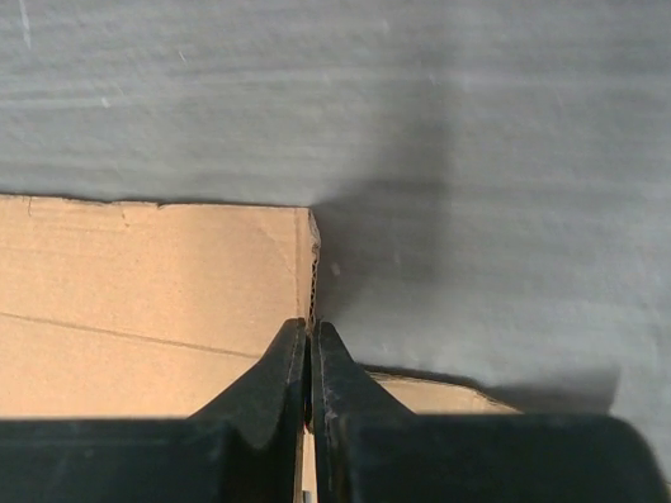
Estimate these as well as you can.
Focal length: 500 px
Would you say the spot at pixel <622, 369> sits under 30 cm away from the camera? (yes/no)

yes

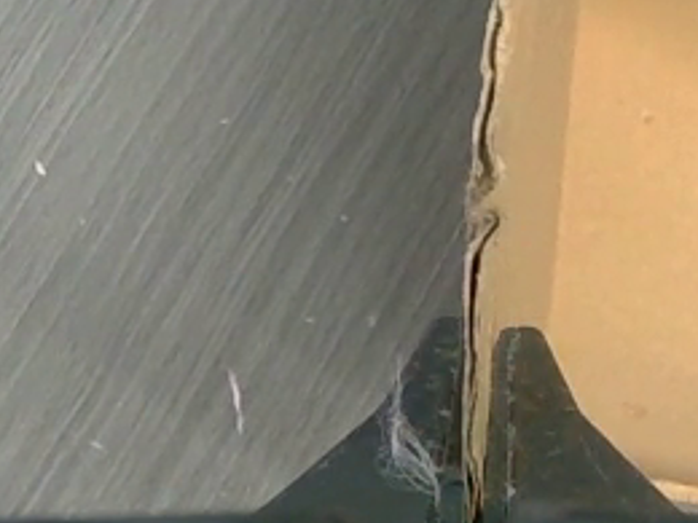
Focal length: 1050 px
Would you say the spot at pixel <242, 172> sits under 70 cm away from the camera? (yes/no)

yes

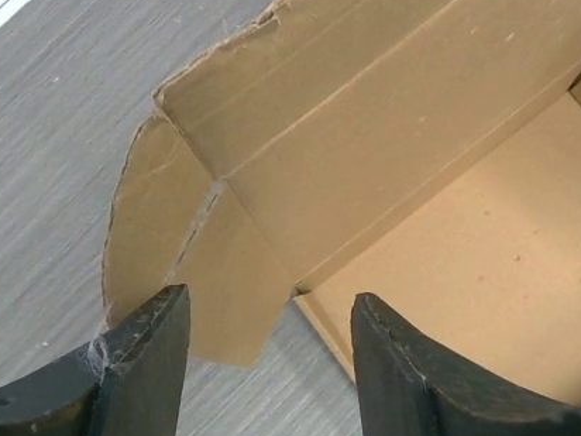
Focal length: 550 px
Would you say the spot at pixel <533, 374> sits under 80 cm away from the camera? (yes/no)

yes

